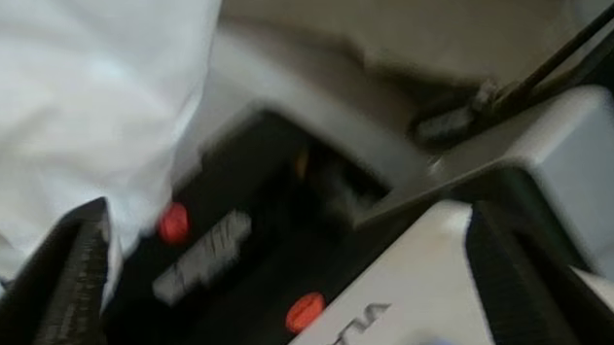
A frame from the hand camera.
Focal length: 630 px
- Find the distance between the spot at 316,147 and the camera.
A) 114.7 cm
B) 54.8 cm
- B) 54.8 cm
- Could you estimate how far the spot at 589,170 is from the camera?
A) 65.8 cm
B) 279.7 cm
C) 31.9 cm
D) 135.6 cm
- C) 31.9 cm
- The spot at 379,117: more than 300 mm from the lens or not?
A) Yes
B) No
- A) Yes
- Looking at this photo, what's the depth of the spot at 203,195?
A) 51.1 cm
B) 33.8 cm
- A) 51.1 cm
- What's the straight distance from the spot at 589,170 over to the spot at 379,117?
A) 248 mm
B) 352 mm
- A) 248 mm
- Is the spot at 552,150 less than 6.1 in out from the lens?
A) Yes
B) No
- B) No
